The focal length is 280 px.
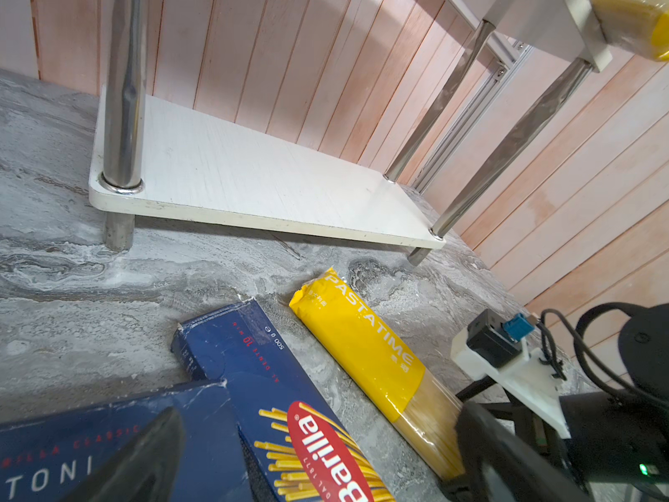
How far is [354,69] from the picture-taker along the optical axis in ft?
2.004

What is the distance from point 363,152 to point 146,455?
778 millimetres

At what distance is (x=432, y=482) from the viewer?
0.255 m

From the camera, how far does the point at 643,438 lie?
200 millimetres

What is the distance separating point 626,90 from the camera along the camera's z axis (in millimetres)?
638

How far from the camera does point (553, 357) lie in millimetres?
234

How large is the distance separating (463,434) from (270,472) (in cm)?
13.3

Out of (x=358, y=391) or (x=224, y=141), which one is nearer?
(x=358, y=391)

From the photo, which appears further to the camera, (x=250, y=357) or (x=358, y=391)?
(x=358, y=391)

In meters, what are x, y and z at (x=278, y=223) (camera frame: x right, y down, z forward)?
(-0.062, -0.027, 0.302)

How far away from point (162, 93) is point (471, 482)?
599 millimetres

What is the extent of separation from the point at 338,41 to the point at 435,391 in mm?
589

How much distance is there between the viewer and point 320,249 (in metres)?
0.416

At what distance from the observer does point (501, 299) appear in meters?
0.646

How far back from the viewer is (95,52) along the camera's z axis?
39.7 centimetres

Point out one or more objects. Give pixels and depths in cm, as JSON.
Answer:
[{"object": "Rigatoni box", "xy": [35, 456], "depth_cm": 10.1}]

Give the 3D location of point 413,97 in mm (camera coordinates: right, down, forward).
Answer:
(197, -362, 736)

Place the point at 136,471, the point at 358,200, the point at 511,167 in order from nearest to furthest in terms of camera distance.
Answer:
the point at 136,471, the point at 358,200, the point at 511,167
